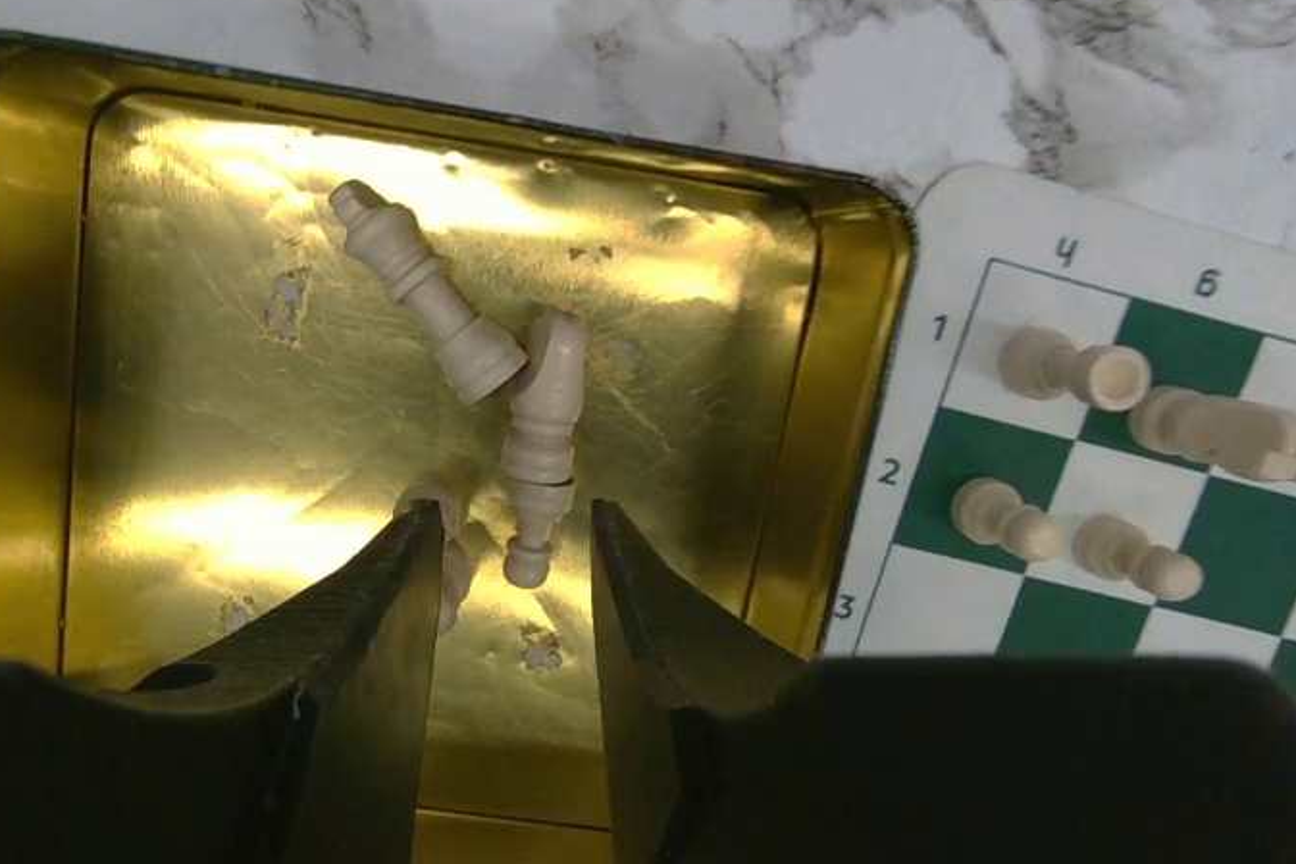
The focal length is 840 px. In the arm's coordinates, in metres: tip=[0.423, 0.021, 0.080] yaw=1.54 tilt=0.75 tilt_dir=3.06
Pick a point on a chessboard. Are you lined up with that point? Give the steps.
Chessboard: at (1235, 310)
Where the gripper would land if lowered straight down: (513, 473)
Offset right in the picture ≈ 0.179 m
Offset up in the picture ≈ 0.037 m
Picture right, in the arm's axes = (cos(yaw), sin(yaw)) = (cos(1.54), sin(1.54)) = (0.031, 1.000)
Picture up, in the arm's axes = (-sin(yaw), cos(yaw)) = (-1.000, 0.031)
Move = offset right * picture right + offset up * picture up = 0.179 * (0.031, 1.000) + 0.037 * (-1.000, 0.031) = (-0.031, 0.180) m
Target = tip + move = (0.423, 0.021) + (-0.031, 0.180) = (0.392, 0.201) m
Length of the move = sqrt((-0.031)^2 + 0.180^2) = 0.183 m
Lined up (within 0.02 m)? 0.183 >= 0.02, so no
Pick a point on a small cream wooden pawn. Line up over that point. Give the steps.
Small cream wooden pawn: at (998, 518)
Where the gripper would land if lowered straight down: (513, 473)
Offset right in the picture ≈ 0.115 m
Offset up in the picture ≈ -0.012 m
Picture right, in the arm's axes = (cos(yaw), sin(yaw)) = (cos(1.54), sin(1.54)) = (0.031, 1.000)
Picture up, in the arm's axes = (-sin(yaw), cos(yaw)) = (-1.000, 0.031)
Move = offset right * picture right + offset up * picture up = 0.115 * (0.031, 1.000) + (-0.012) * (-1.000, 0.031) = (0.016, 0.115) m
Target = tip + move = (0.423, 0.021) + (0.016, 0.115) = (0.439, 0.136) m
Length of the move = sqrt(0.016^2 + 0.115^2) = 0.116 m
Lined up to begin with (within 0.02 m)? 0.116 >= 0.02, so no
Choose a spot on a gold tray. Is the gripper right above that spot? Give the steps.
Gold tray: at (197, 410)
Where the gripper would land if lowered straight down: (513, 473)
Offset right in the picture ≈ -0.074 m
Offset up in the picture ≈ 0.014 m
Picture right, in the arm's axes = (cos(yaw), sin(yaw)) = (cos(1.54), sin(1.54)) = (0.031, 1.000)
Picture up, in the arm's axes = (-sin(yaw), cos(yaw)) = (-1.000, 0.031)
Move = offset right * picture right + offset up * picture up = -0.074 * (0.031, 1.000) + 0.014 * (-1.000, 0.031) = (-0.016, -0.074) m
Target = tip + move = (0.423, 0.021) + (-0.016, -0.074) = (0.407, -0.053) m
Length of the move = sqrt((-0.016)^2 + (-0.074)^2) = 0.076 m
Lined up (within 0.02 m)? 0.076 >= 0.02, so no
